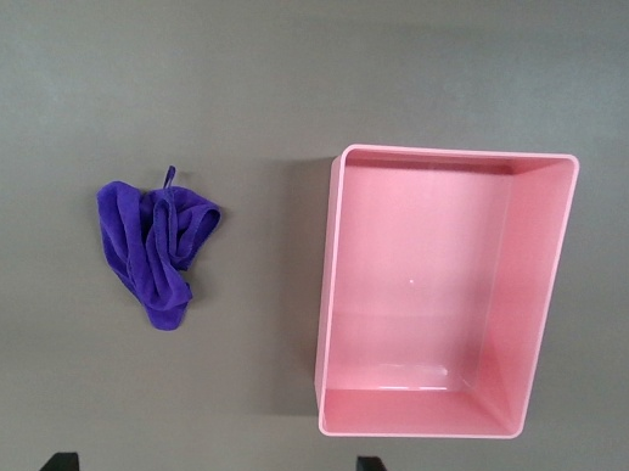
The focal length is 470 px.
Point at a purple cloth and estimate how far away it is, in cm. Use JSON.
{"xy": [155, 231], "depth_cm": 53.2}
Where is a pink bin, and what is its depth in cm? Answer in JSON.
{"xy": [443, 237], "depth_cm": 58.0}
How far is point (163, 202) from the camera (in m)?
0.535
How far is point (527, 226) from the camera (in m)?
0.537
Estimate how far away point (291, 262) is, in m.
0.587
